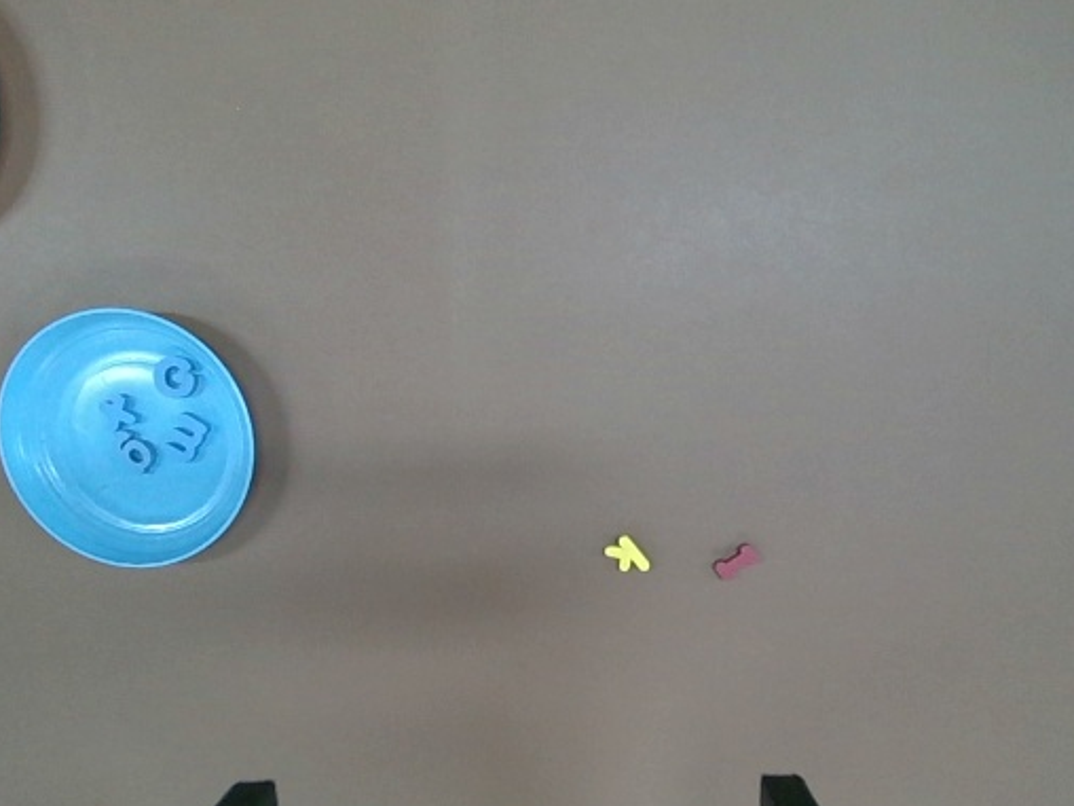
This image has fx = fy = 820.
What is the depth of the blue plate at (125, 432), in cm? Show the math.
Physical span ≈ 19.8 cm
Edges: (30, 342), (221, 533)
Span in pixels = √((221 - 30)² + (533 - 342)²) = 270 px
Distance = focal length × physical span / span in pixels = 820 × 19.8 / 270 = 60.1 cm
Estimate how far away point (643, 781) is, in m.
0.690
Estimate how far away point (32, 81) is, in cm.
58.7
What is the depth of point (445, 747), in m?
0.689
